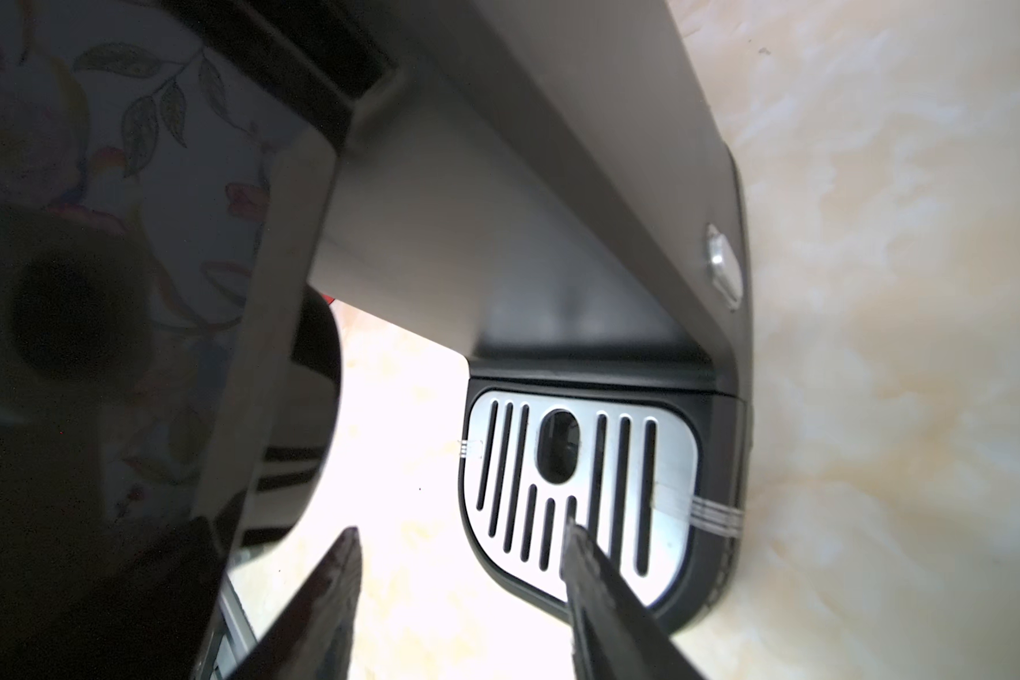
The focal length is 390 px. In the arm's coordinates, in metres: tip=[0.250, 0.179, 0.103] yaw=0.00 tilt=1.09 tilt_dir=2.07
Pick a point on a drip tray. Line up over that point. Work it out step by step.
Drip tray: pixel (561, 457)
Going straight down, the gripper lands at: (619, 543)
Gap right in the picture ≈ -0.014 m
Gap up in the picture ≈ 0.031 m
Picture right, in the arm's axes = (cos(yaw), sin(yaw)) = (cos(0.00), sin(0.00)) = (1.000, 0.000)
Picture up, in the arm's axes = (-sin(yaw), cos(yaw)) = (0.000, 1.000)
Move = gap right · picture right + gap up · picture up = -0.014 · (1.000, 0.000) + 0.031 · (0.000, 1.000) = (-0.014, 0.031) m
Target = tip + move = (0.250, 0.179) + (-0.014, 0.031) = (0.236, 0.210) m
Length of the move = √((-0.014)² + 0.031²) = 0.034 m
Already lined up (within 0.02 m)? 0.034 ≥ 0.02, so no
